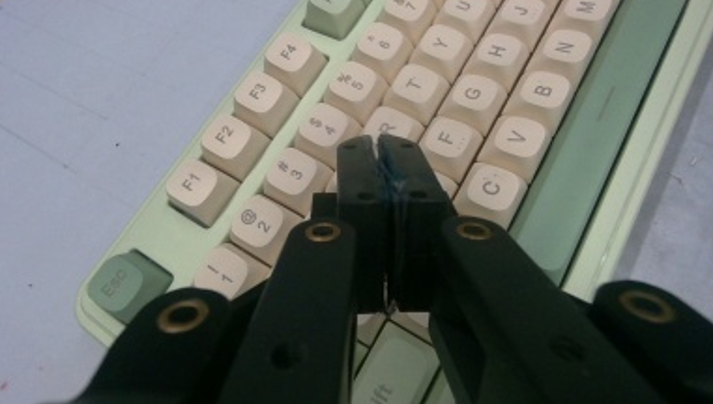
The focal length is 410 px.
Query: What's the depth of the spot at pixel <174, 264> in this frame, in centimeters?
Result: About 13.1 centimeters from the camera.
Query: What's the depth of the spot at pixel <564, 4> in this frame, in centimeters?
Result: About 14.1 centimeters from the camera.
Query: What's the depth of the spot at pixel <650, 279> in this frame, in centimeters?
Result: About 12.8 centimeters from the camera.
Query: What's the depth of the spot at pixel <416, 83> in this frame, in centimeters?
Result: About 13.7 centimeters from the camera.
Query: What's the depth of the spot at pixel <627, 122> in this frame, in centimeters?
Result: About 12.4 centimeters from the camera.
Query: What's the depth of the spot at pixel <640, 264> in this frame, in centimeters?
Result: About 13.0 centimeters from the camera.
